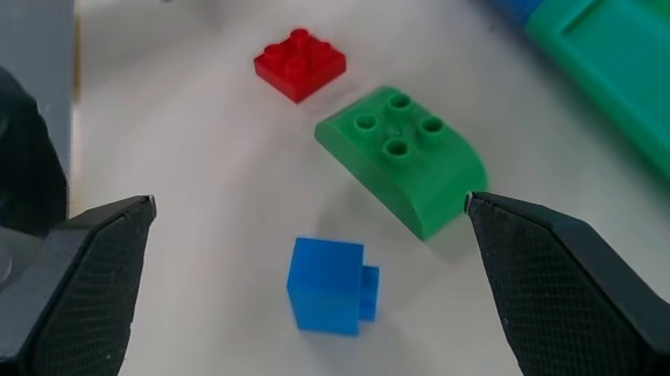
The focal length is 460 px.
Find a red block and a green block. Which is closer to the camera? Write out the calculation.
Red block: pixel (298, 64), depth: about 21.5 cm
Green block: pixel (399, 149), depth: about 17.0 cm
Compare the depths: 17.0 < 21.5
Closer to the camera: green block
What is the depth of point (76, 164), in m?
0.205
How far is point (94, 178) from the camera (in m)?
0.200
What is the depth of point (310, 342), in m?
0.153
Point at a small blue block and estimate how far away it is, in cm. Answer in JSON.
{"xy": [332, 288], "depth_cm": 12.6}
